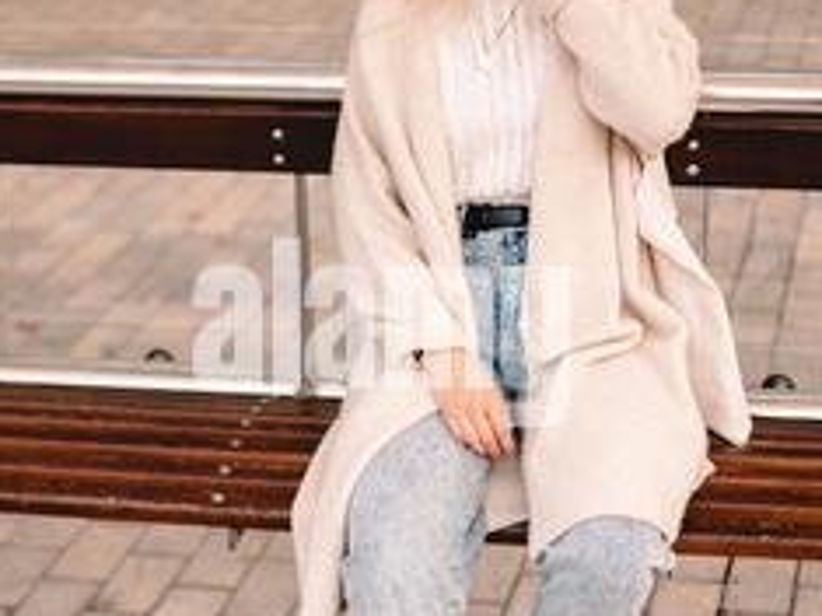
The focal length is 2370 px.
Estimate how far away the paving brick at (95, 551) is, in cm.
499.6
